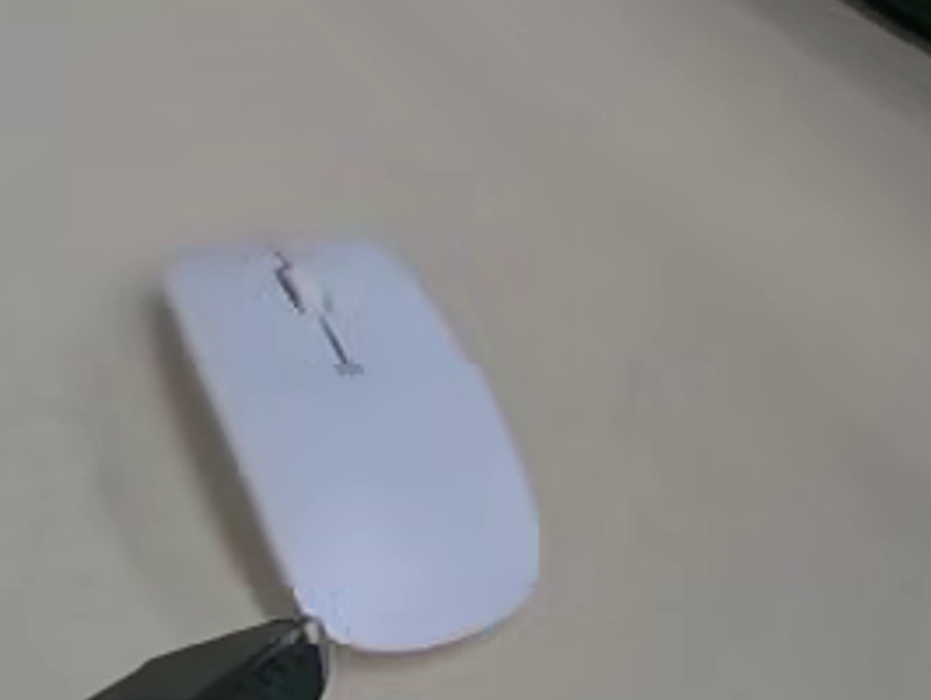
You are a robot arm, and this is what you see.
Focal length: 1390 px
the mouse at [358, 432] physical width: 55 mm.
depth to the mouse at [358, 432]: 277 mm.
